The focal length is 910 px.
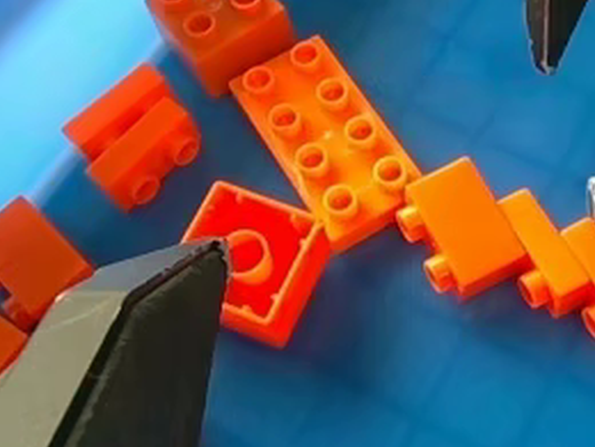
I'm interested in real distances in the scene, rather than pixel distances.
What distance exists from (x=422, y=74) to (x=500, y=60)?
0.022 meters

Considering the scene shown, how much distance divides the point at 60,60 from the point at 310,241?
0.084 metres

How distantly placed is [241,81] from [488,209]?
0.253ft

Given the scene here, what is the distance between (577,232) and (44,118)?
141 millimetres

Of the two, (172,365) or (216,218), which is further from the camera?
(216,218)

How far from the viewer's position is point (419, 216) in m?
0.213

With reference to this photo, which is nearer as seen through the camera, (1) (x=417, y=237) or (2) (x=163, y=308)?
(2) (x=163, y=308)

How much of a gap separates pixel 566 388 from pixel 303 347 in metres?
0.063

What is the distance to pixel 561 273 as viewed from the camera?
0.201m

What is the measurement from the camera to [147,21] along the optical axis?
0.265 metres

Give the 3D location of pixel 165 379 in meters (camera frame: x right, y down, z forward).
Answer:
(-0.012, 0.014, 0.085)

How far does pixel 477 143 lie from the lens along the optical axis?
9.20 inches

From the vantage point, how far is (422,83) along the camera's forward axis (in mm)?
246

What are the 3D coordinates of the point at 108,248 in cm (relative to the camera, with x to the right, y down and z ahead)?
(-4.7, 0.6, 24.2)

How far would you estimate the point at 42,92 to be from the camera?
24.6cm

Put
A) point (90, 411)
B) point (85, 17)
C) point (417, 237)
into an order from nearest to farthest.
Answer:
1. point (90, 411)
2. point (417, 237)
3. point (85, 17)

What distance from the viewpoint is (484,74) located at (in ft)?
0.797

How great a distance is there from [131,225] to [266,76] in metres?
0.052

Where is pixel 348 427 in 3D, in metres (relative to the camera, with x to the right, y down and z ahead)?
(0.012, 0.047, 0.209)

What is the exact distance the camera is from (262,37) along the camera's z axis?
246 millimetres

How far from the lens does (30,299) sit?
226mm

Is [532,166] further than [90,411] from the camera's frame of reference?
Yes

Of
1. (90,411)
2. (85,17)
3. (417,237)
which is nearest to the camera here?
(90,411)
